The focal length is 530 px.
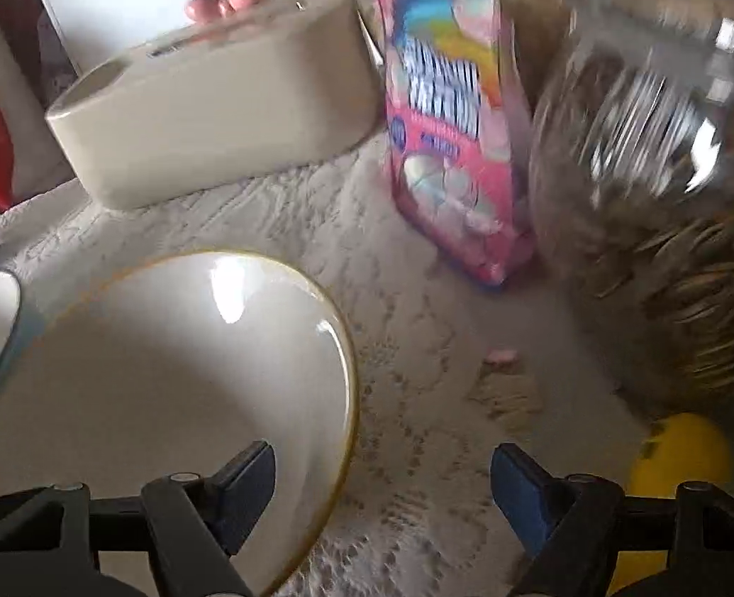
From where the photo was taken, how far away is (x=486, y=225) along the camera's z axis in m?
0.24

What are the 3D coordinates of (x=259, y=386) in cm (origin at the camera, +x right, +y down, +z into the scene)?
(-3.3, 2.7, 15.9)

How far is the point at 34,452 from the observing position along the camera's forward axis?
6.61 inches

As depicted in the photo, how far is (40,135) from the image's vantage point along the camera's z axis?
1464 mm

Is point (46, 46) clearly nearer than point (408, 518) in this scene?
No

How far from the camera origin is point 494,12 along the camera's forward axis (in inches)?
6.52

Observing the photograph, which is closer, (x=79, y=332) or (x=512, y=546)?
(x=512, y=546)

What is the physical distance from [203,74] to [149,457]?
239 mm

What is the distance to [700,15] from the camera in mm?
108

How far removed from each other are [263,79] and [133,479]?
0.801 feet

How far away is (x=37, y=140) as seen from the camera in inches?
56.92

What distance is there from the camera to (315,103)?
320 millimetres

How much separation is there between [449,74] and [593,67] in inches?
3.46

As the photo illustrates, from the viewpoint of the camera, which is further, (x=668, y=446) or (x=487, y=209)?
(x=487, y=209)

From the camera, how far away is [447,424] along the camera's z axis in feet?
0.66

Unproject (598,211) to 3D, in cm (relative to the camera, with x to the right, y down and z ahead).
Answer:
(7.1, -2.7, 15.0)

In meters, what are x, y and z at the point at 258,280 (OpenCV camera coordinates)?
(-0.033, -0.006, 0.159)

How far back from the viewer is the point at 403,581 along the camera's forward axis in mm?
163

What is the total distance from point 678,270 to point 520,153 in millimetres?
93

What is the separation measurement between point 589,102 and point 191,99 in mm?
255

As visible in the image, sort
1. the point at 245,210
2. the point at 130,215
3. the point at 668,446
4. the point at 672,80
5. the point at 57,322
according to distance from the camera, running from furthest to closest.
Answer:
1. the point at 130,215
2. the point at 245,210
3. the point at 57,322
4. the point at 668,446
5. the point at 672,80

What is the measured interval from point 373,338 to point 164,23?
4.908ft

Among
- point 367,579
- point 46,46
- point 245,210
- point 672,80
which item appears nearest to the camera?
point 672,80
